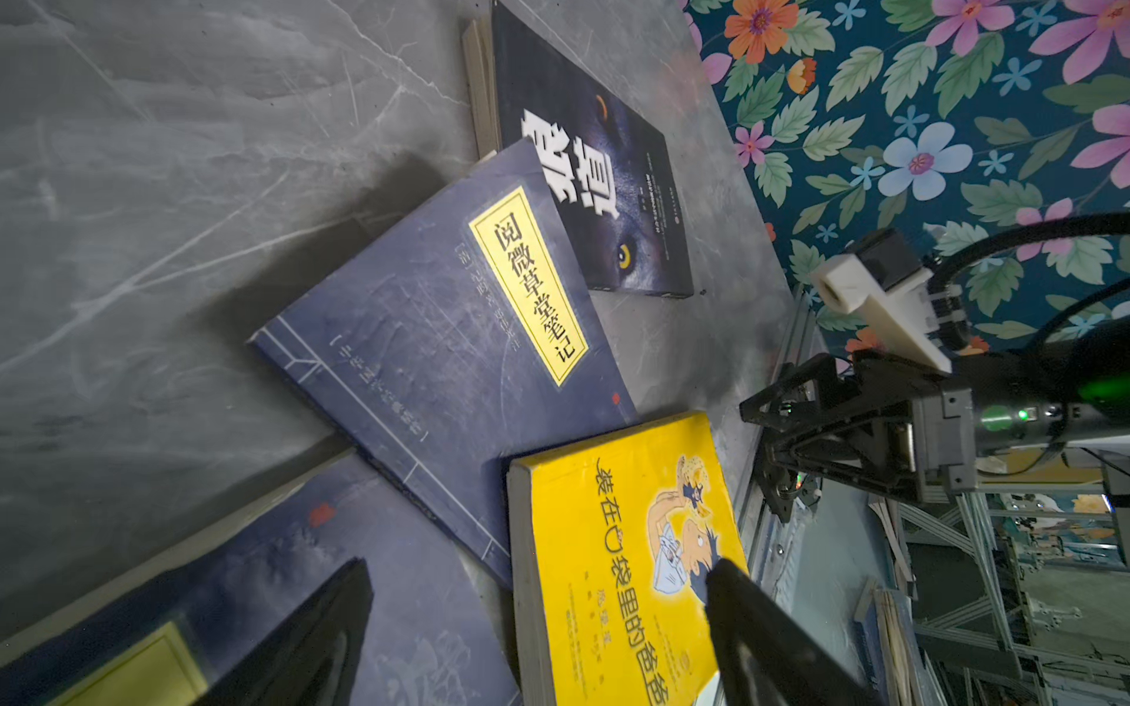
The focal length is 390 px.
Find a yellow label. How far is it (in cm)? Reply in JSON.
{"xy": [508, 233], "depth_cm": 18.8}
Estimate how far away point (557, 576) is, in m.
0.172
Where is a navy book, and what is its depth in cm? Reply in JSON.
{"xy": [445, 346], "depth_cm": 16.5}
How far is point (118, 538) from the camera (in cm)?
10.7
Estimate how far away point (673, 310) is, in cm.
35.6
